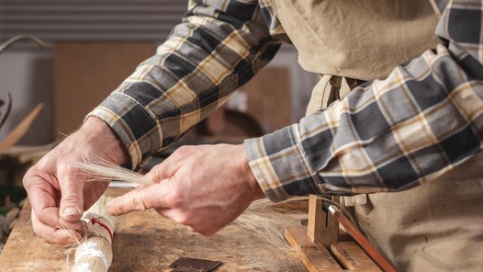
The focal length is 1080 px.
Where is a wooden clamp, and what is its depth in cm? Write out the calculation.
Position in the image: (321, 222)
Edge pixels: (316, 196), (327, 247)
Apparent span = sqrt((327 - 316)^2 + (247 - 196)^2) = 52 px
Actual span ≈ 6.7 cm
Distance from the camera = focal length * actual span / apparent span = 1080 * 6.7 / 52 = 139.2 cm
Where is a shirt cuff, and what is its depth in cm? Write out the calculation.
Position in the image: (281, 164)
Edge pixels: (261, 137), (302, 194)
Apparent span = sqrt((302 - 261)^2 + (194 - 137)^2) = 70 px
Actual span ≈ 7.8 cm
Distance from the camera = focal length * actual span / apparent span = 1080 * 7.8 / 70 = 120.3 cm
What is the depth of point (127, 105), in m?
1.439
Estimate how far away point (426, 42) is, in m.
1.293
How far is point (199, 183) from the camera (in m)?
1.227
